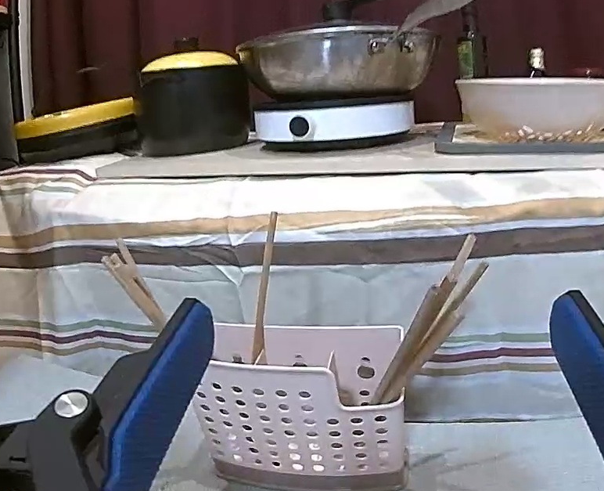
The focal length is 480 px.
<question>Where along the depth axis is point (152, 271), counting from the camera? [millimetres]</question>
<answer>Roughly 656 millimetres.</answer>
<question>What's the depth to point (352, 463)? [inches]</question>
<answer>Roughly 15.4 inches from the viewpoint.</answer>
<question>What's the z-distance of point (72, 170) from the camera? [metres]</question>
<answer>Looks like 0.786 metres.</answer>
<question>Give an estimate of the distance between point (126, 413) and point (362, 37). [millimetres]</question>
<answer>Approximately 579 millimetres.</answer>
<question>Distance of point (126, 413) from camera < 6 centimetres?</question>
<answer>nope</answer>
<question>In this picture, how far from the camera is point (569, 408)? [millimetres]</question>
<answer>Roughly 506 millimetres.</answer>
